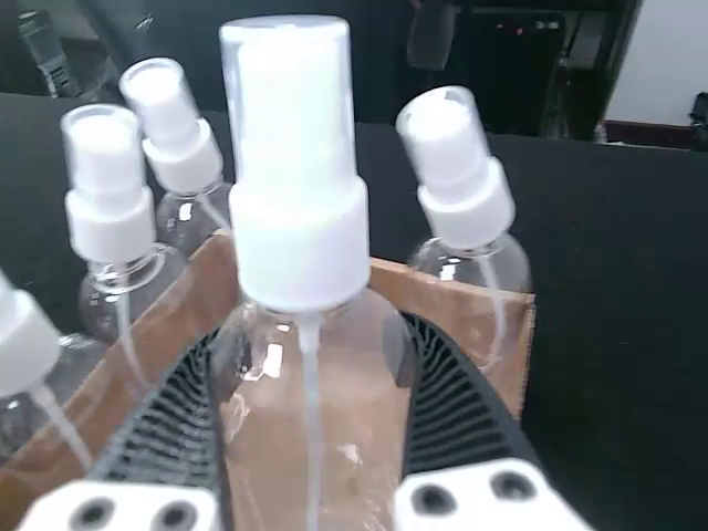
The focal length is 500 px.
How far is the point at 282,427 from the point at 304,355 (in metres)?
0.016

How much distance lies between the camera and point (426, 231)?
0.330 metres

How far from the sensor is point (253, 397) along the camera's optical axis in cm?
10.6

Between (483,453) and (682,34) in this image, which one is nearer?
(483,453)

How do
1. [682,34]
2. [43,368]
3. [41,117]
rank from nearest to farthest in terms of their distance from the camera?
[43,368] → [41,117] → [682,34]

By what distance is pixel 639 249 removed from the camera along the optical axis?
290mm

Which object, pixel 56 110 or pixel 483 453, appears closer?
pixel 483 453

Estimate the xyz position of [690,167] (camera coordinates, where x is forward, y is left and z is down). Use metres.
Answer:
(0.340, -0.232, -0.063)

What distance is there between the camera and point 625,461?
205 mm

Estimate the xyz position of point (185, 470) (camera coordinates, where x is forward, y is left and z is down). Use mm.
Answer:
(85, 27, 35)

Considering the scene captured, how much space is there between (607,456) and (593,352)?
0.173 feet

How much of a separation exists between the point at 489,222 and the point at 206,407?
94mm

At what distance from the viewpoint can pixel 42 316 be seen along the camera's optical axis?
0.136 meters

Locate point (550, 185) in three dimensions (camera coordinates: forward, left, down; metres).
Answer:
(0.341, -0.138, -0.051)

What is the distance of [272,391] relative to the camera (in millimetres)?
105

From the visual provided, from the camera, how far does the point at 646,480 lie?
19.9 centimetres

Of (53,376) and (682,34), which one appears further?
(682,34)

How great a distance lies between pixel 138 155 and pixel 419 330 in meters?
0.097

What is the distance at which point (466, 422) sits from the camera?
0.094 m

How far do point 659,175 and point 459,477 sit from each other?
0.333 m

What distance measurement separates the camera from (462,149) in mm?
134

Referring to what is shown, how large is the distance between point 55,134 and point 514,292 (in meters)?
0.482

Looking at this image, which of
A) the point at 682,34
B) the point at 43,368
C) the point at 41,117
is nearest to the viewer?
the point at 43,368
